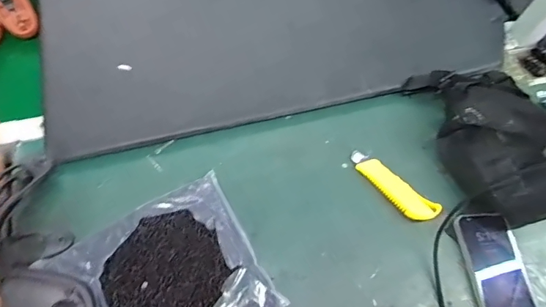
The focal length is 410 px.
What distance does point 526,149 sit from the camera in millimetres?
645

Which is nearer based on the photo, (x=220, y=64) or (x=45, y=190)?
(x=45, y=190)

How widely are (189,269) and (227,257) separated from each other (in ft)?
0.180

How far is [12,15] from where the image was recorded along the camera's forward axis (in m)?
0.699

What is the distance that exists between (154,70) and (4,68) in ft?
0.961

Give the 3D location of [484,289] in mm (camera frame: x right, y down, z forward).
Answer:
(296, 191, 617)

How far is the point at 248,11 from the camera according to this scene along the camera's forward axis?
75.2 centimetres

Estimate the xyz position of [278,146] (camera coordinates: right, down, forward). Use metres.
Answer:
(0.008, -0.011, 0.680)

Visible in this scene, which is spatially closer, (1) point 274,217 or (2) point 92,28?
(1) point 274,217

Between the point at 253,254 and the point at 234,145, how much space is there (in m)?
0.181

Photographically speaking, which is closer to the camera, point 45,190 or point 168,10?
point 45,190

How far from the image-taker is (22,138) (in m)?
0.630

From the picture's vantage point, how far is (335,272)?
610 mm

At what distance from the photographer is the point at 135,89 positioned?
26.48 inches

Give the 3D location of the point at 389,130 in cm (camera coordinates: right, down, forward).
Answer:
(19.6, -4.1, 72.0)

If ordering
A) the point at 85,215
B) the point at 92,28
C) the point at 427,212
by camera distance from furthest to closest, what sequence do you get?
the point at 92,28 → the point at 427,212 → the point at 85,215

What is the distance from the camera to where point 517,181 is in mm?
627

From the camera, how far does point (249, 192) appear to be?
649 millimetres

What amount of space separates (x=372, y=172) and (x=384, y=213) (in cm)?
6.5

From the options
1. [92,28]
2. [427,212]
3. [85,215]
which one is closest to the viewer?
[85,215]

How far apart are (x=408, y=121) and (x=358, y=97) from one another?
9.5cm

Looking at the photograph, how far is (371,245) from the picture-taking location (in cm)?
63.0

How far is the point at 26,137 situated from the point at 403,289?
2.056ft
